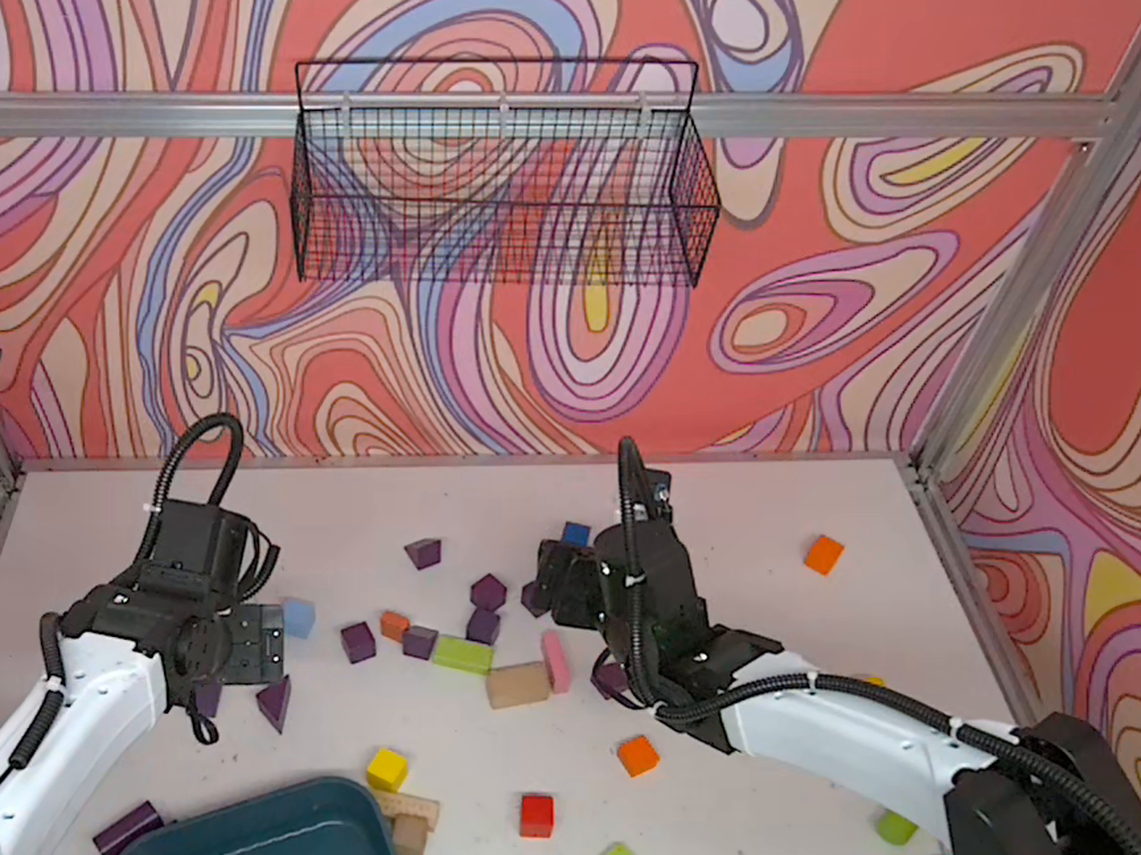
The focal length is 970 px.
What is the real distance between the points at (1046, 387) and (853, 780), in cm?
70.1
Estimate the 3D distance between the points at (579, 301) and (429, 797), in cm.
57.4
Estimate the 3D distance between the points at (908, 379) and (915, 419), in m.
0.070
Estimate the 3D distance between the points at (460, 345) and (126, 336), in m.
0.389
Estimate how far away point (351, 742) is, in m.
0.983
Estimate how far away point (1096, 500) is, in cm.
96.1
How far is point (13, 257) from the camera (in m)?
1.039
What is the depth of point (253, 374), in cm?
116.9
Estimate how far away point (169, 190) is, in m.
0.988
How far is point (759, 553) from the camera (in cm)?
112.8
